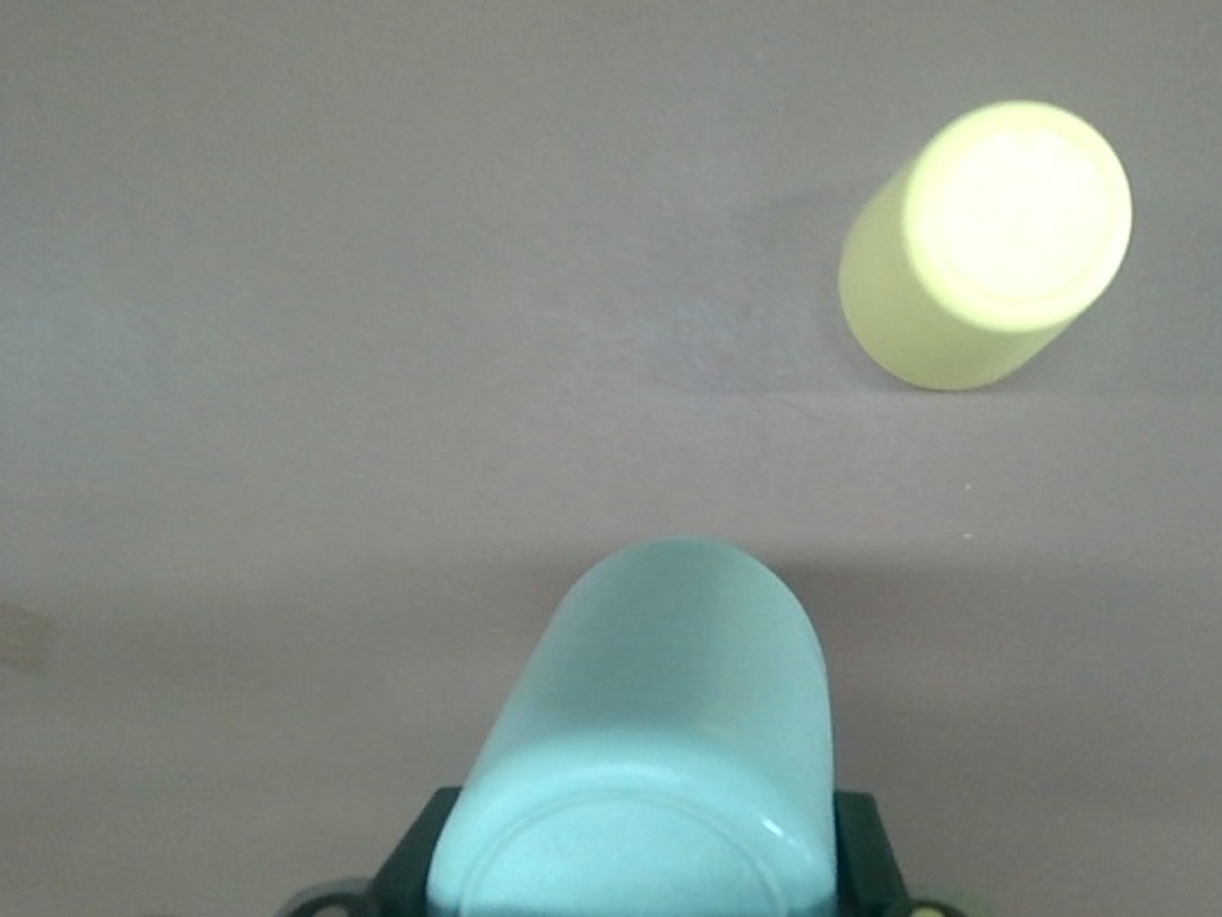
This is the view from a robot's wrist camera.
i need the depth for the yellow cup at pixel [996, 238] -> Its depth is about 21.6 centimetres.
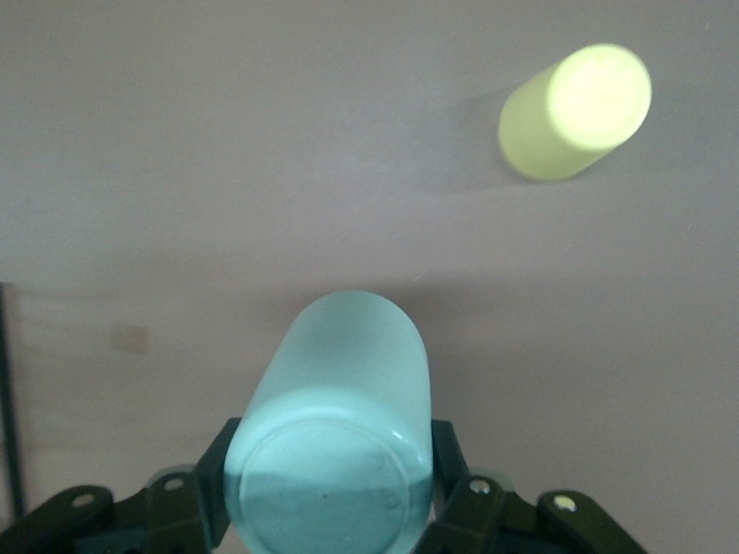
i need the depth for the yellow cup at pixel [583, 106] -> Its depth is about 24.8 centimetres.
